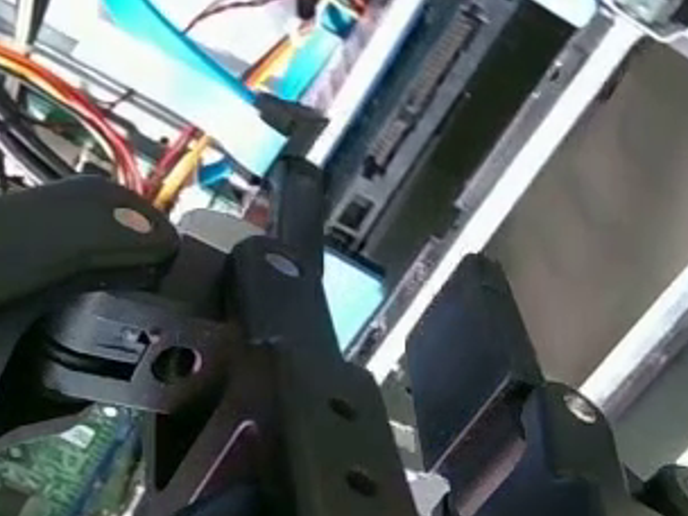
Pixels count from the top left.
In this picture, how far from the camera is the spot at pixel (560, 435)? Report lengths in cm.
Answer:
11.4 centimeters
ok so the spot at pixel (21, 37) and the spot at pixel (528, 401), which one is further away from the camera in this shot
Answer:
the spot at pixel (21, 37)
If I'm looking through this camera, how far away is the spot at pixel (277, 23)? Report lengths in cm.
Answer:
33.0 centimeters
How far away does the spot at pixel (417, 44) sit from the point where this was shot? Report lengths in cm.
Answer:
18.6 centimeters
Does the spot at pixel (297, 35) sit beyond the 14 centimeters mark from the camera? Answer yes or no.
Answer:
yes
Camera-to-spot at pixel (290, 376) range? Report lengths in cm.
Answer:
9.2 centimeters
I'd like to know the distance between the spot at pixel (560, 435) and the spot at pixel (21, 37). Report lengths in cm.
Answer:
21.4 centimeters
